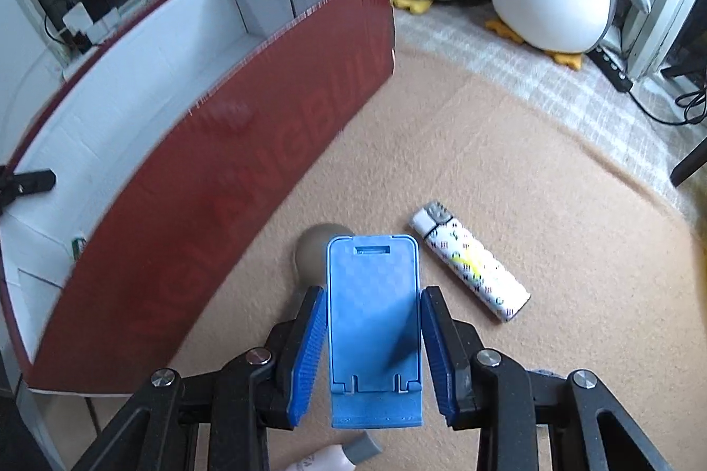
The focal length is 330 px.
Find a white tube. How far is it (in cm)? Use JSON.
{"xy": [319, 470], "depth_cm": 12.5}
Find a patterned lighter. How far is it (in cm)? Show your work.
Pixel: (469, 262)
Edge pixels: (455, 274), (484, 246)
Apparent size = sqrt((484 - 455)^2 + (274 - 246)^2) = 40 px
Actual size ≈ 2.3 cm
Depth = focal length * actual size / apparent size = 330 * 2.3 / 40 = 19.0 cm
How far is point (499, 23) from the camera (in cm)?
27.7
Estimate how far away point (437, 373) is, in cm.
8.1
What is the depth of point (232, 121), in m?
0.135
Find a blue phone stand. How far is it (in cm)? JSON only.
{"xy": [374, 320], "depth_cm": 11.3}
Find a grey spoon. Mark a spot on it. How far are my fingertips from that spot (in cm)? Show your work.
Where the fingertips would meet: at (375, 301), depth ≈ 12.9 cm
Grey spoon: at (316, 249), depth ≈ 18.5 cm
Forward = object depth - fingertip depth = 18.5 - 12.9 = 5.6 cm
Right of the fingertips ≈ -3.3 cm
Down from the fingertips ≈ -1.5 cm
Total distance = sqrt(forward^2 + right^2 + down^2) = sqrt(5.6^2 + (-3.3)^2 + (-1.5)^2) = 6.7 cm
